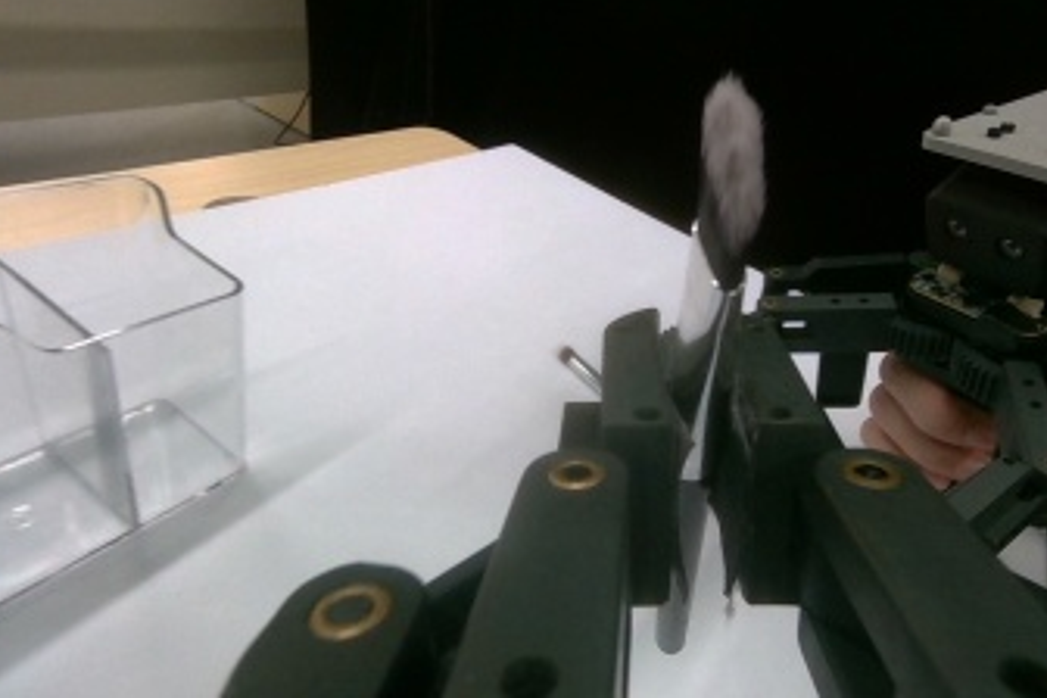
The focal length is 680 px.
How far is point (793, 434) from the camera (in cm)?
7.5
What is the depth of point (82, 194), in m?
0.22
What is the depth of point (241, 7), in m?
1.48
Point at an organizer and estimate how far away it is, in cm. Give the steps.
Position in the image: (98, 306)
Edges: (101, 179), (101, 549)
Apparent size = 549 - 179 = 370 px
Real size ≈ 12.2 cm
Distance from the camera = focal length * real size / apparent size = 680 * 12.2 / 370 = 22.4 cm
